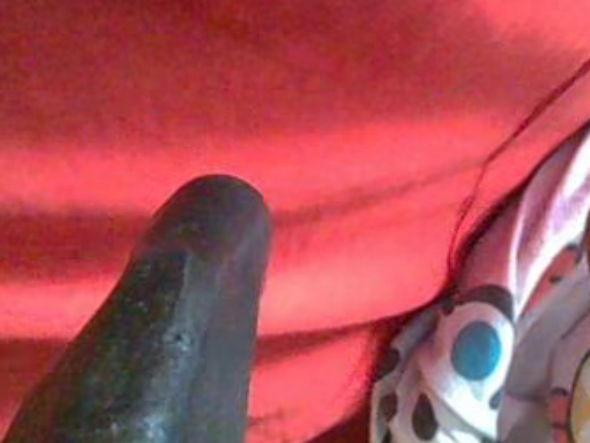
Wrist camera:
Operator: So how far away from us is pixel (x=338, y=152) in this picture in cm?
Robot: 16.3 cm
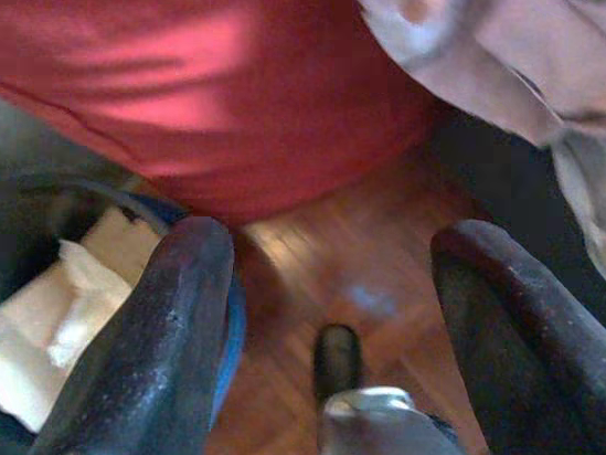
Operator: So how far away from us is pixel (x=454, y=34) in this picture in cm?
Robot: 26.8 cm
